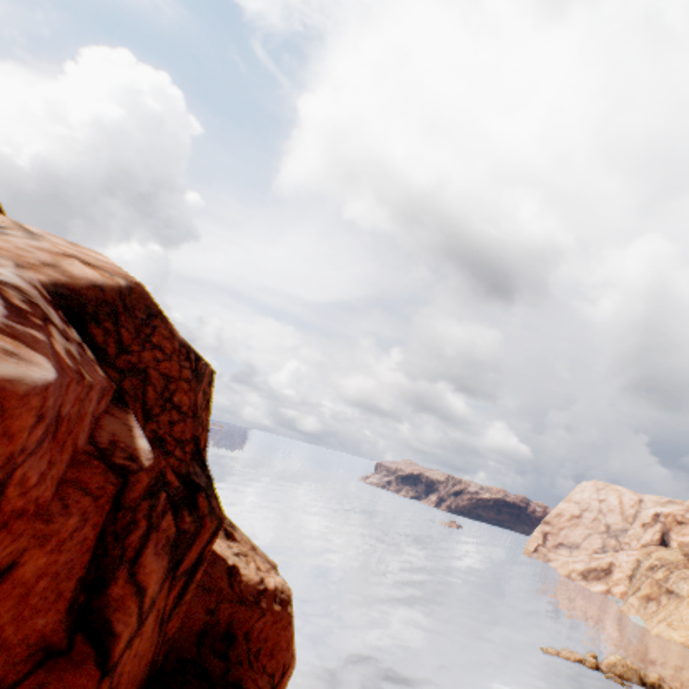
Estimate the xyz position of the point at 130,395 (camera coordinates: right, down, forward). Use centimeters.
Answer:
(-374, 101, 1003)

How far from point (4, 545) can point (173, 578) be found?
18.2 ft

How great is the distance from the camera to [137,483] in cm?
819

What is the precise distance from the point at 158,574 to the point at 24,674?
8.46ft

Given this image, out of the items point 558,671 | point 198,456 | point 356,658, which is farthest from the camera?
point 558,671

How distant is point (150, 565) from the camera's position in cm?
860

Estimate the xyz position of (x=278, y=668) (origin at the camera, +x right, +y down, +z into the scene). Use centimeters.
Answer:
(-219, 1091, 1687)

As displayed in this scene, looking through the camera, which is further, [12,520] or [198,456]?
[198,456]

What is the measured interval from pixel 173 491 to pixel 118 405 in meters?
1.87

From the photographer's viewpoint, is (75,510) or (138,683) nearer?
(75,510)

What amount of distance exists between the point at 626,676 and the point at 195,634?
70.3m

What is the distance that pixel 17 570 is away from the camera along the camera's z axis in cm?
583

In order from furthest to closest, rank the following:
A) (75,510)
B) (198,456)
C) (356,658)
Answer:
(356,658)
(198,456)
(75,510)

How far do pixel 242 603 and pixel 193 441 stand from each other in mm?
7760

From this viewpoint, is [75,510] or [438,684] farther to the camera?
[438,684]

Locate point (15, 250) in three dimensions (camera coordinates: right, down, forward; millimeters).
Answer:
(-5590, -1487, 10354)

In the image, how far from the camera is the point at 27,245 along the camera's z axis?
1087 cm

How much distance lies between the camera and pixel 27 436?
207 inches

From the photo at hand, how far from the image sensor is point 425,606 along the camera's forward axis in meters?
72.7

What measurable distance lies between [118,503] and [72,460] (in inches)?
39.5

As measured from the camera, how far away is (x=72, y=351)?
757cm

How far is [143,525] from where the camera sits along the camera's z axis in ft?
27.6

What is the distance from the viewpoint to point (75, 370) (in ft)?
22.3
